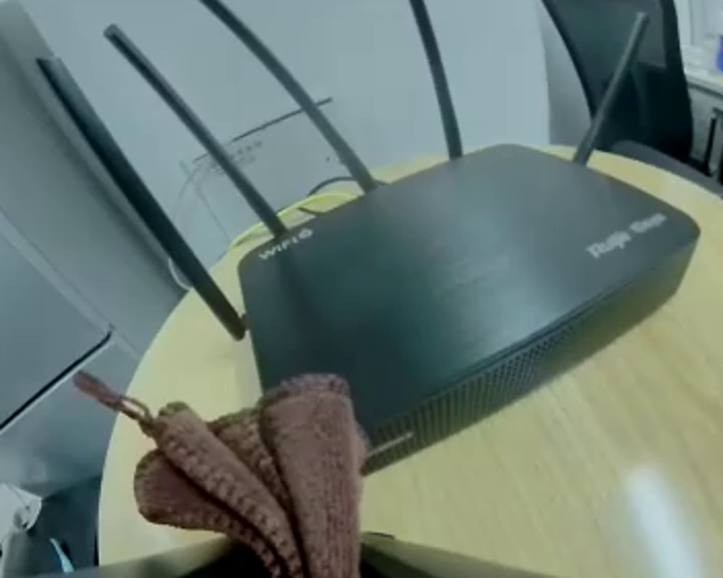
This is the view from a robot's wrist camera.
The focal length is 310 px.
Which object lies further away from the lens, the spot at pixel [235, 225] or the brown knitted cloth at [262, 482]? The more distant is the spot at pixel [235, 225].
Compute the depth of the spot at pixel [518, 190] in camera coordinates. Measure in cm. 19.7 centimeters or so.
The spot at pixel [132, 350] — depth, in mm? The camera is 413 millimeters from the spot at pixel [132, 350].
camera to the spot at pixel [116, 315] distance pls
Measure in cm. Roughly 42.7 centimeters.
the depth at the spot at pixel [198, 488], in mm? About 62 millimeters from the camera.
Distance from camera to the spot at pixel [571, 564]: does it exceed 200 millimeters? No.
